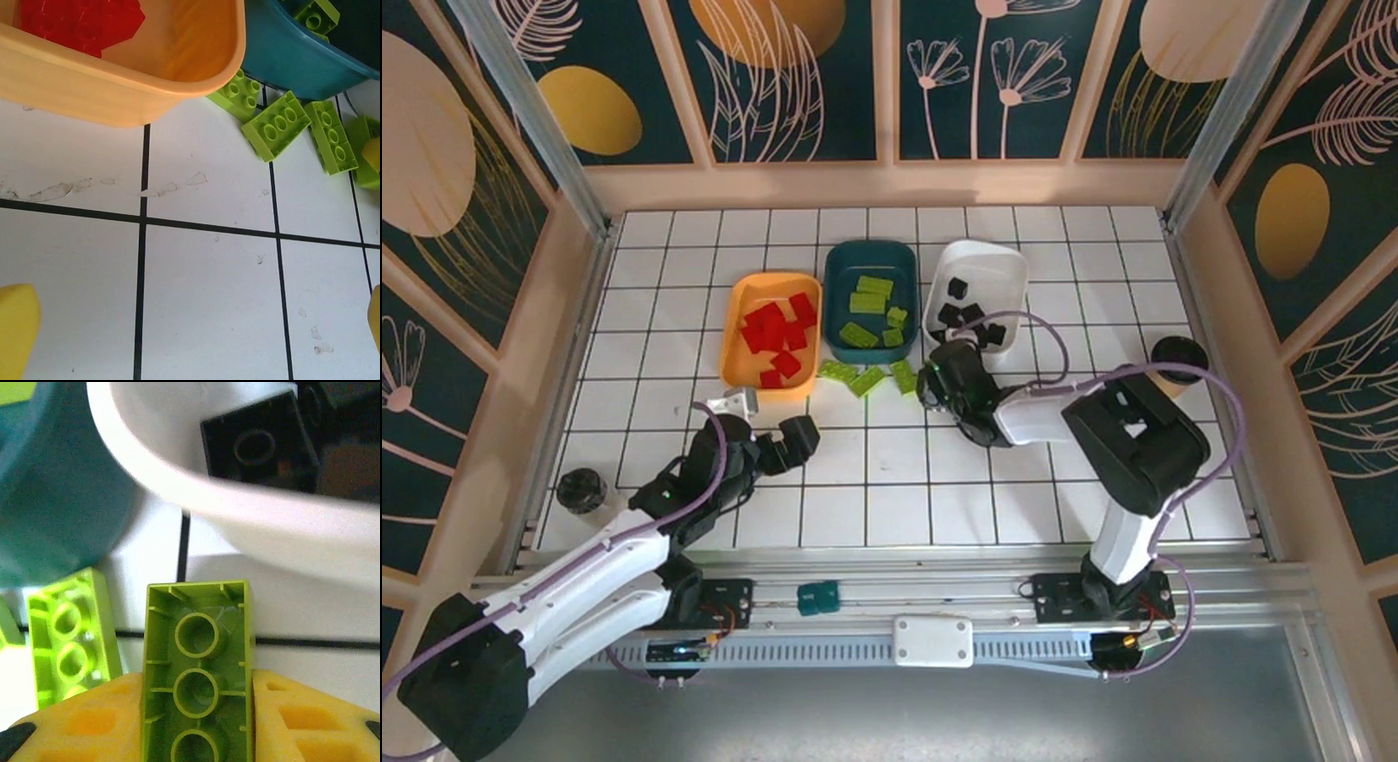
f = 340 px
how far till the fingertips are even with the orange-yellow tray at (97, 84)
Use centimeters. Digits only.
6.3
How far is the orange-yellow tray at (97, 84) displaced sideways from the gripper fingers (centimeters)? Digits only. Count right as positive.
-4.1
